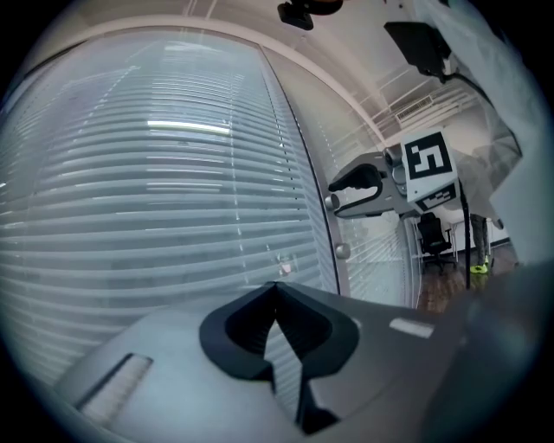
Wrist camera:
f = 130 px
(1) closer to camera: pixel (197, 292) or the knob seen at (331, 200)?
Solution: It's pixel (197, 292).
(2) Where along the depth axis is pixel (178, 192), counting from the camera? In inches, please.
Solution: The camera is 4.9 in from pixel (178, 192).
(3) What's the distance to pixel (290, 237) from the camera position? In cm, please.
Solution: Its depth is about 19.2 cm.
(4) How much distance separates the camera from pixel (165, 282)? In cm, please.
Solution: I'd say 9.8 cm.
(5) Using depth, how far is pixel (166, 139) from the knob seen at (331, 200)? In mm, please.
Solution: 271 mm or so.
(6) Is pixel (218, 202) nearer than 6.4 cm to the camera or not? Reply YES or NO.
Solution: NO
